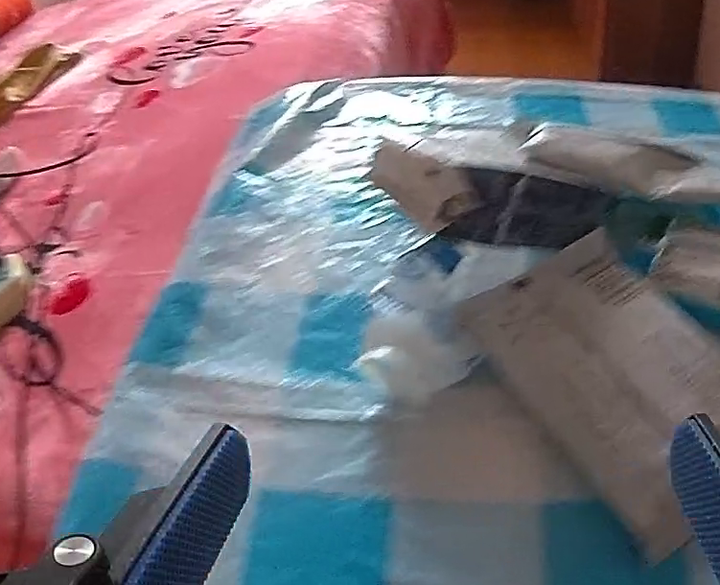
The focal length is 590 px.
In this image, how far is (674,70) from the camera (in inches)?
58.51

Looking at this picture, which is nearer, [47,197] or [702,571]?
[702,571]

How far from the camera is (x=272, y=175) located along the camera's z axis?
0.387 m

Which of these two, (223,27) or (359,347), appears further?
(223,27)

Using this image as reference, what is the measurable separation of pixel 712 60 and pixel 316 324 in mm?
1567

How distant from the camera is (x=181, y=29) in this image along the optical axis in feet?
3.440

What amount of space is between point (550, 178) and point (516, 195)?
2.3 cm

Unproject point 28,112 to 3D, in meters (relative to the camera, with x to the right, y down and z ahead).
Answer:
(-0.612, -0.308, 0.906)

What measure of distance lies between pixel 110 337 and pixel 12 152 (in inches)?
18.79

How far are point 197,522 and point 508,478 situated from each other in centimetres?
15.7

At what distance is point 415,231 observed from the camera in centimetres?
33.2

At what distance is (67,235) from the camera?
0.591 meters

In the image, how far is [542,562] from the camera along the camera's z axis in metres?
0.193

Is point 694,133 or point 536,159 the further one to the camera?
point 694,133

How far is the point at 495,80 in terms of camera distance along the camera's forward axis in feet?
1.494

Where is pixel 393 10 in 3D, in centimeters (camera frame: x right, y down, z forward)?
(5.0, -54.4, 104.5)

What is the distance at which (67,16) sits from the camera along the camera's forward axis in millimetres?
1548

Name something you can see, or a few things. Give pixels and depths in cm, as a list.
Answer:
- blue-and-white checked cloth (468, 583): 19.2 cm
- grey paper bag (592, 372): 21.8 cm
- pink bed (84, 142): 75.2 cm
- crumpled white tissue (415, 362): 24.3 cm
